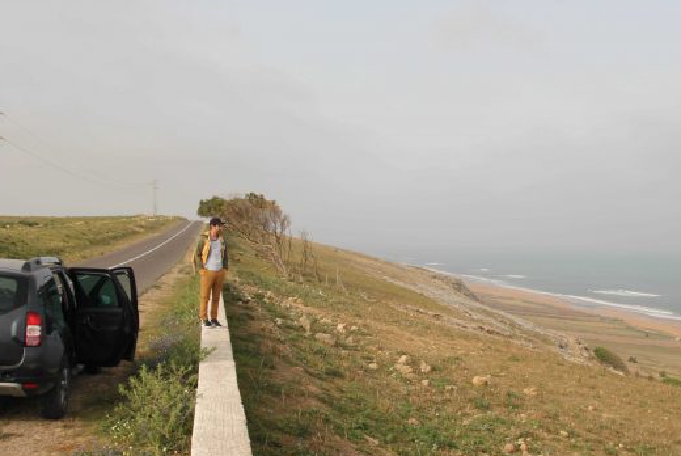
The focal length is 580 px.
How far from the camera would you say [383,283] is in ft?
136

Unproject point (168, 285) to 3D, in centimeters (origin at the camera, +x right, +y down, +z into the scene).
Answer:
(-581, 195, 1961)

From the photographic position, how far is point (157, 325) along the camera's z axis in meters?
12.3

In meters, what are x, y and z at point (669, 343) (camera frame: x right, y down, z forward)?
(35.37, 12.52, 61.54)

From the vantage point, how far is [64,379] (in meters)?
6.53

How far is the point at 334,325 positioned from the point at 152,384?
1020 centimetres

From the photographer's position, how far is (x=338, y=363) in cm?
1204

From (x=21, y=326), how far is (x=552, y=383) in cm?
1212

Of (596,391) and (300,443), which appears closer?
(300,443)

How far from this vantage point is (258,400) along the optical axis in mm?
7522

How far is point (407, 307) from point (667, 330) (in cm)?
5885

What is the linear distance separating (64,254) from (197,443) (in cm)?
2741

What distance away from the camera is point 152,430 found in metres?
5.69

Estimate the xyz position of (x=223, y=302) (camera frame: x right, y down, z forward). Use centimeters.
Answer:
(-281, 179, 1390)

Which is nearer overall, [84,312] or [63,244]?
[84,312]

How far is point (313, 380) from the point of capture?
9896 mm

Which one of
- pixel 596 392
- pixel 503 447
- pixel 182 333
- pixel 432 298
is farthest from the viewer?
pixel 432 298

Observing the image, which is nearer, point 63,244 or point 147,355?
point 147,355

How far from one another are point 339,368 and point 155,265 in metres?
17.4

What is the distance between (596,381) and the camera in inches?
598

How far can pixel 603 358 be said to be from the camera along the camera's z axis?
3311 cm

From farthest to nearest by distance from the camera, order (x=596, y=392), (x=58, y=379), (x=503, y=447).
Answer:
(x=596, y=392), (x=503, y=447), (x=58, y=379)

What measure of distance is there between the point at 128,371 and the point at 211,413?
3.58 metres
